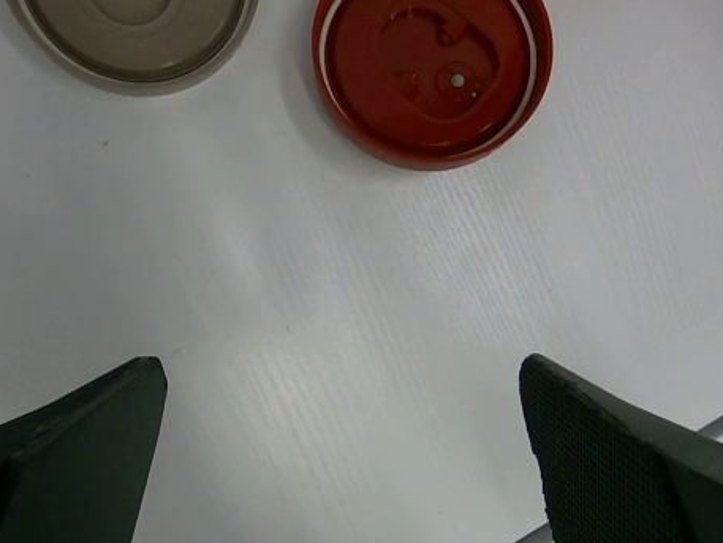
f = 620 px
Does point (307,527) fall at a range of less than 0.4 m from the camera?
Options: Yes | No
Yes
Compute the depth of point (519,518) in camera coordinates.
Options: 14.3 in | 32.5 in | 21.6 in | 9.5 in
14.3 in
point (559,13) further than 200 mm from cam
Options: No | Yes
Yes
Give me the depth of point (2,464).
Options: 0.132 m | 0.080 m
0.080 m
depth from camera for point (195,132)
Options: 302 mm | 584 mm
302 mm
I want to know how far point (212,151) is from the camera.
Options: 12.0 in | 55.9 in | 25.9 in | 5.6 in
12.0 in
